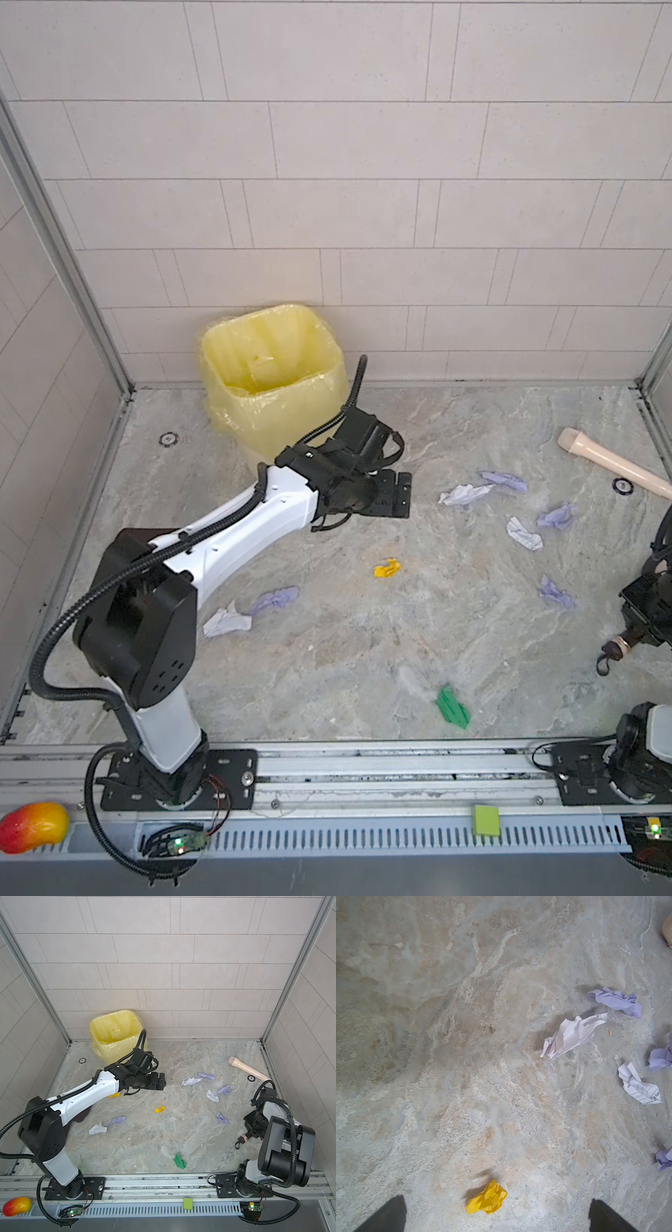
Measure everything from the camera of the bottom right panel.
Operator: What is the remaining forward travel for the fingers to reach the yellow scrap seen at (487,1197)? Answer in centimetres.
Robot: ~8.6 centimeters
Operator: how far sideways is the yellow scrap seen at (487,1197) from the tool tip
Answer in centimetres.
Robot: 0.8 centimeters left
